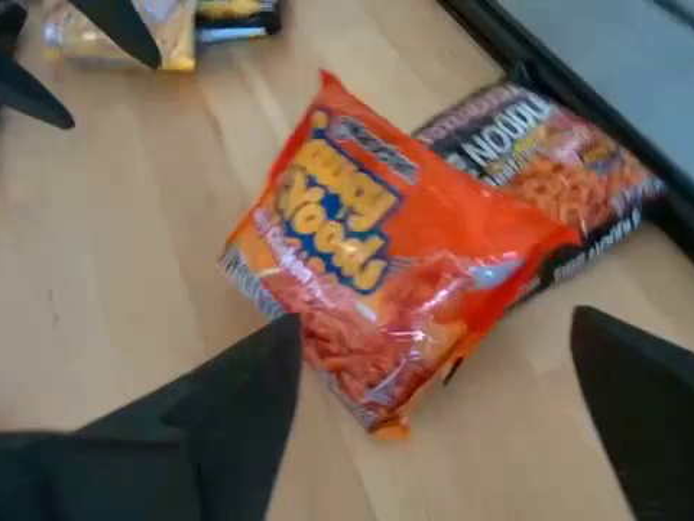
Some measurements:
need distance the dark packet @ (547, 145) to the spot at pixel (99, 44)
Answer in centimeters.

32.3

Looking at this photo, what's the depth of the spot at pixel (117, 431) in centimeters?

6.1

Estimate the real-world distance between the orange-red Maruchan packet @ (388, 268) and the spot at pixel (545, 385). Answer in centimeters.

9.3

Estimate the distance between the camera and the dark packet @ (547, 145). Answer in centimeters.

22.3

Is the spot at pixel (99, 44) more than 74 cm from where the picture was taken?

nope

